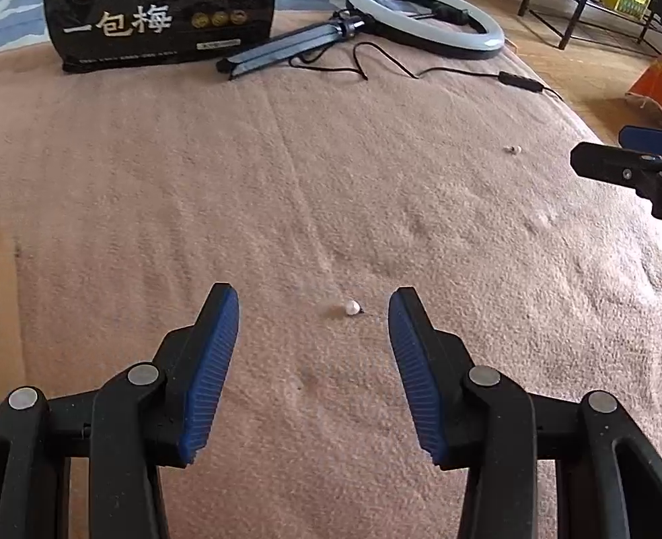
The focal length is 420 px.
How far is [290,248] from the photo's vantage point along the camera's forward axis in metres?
0.279

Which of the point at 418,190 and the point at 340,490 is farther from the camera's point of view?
the point at 418,190

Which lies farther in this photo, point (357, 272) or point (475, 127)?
point (475, 127)

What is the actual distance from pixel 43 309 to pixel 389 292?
0.736 ft

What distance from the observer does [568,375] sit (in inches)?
10.29

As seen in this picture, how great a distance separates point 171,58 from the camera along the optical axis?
36.5 centimetres

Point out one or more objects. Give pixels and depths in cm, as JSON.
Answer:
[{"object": "pink blanket", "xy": [276, 183], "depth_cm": 30.6}]

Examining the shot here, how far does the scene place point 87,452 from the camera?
69 millimetres

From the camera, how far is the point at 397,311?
11.5 cm

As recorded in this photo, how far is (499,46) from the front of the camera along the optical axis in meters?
0.498

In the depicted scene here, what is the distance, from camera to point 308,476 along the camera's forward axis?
0.202 metres

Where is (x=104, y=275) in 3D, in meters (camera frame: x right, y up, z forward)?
(-0.143, -0.009, 0.238)

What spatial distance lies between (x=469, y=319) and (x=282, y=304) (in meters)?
0.124

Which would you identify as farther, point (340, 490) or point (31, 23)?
point (31, 23)

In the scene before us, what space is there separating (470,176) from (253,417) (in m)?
0.269

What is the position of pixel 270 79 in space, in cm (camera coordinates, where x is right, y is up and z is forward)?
(-6.0, 18.7, 37.9)

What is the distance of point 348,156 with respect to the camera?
0.337m

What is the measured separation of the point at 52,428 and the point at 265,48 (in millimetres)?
396
